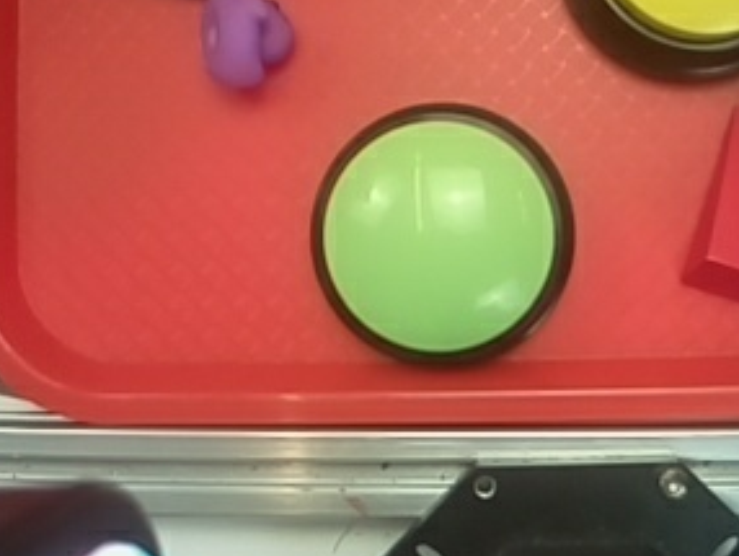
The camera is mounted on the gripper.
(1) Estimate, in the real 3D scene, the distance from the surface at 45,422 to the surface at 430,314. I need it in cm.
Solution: 14.3 centimeters
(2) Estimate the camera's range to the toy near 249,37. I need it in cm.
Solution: 27.0 centimeters
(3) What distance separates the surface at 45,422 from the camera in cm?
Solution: 30.9 centimeters
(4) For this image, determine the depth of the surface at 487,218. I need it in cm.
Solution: 25.5 centimeters
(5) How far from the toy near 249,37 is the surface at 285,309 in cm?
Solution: 9.0 centimeters
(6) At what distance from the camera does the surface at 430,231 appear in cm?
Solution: 25.7 centimeters
